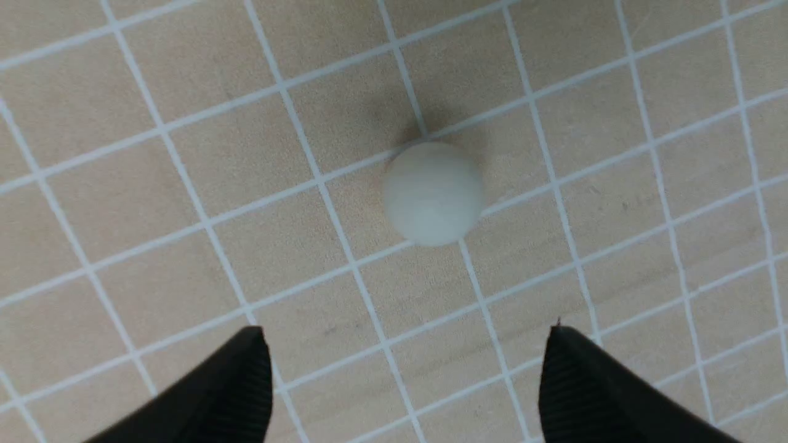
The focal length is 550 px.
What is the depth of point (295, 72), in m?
0.22
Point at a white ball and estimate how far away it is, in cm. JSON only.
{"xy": [433, 189], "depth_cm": 19.8}
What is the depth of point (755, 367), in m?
0.29
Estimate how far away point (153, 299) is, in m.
0.22
